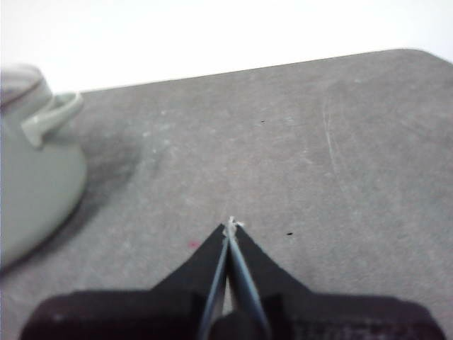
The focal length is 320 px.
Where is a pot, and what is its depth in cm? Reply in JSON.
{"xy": [35, 171], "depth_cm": 28.6}
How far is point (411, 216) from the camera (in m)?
0.290
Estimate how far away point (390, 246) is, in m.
0.265
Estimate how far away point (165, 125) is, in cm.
52.9
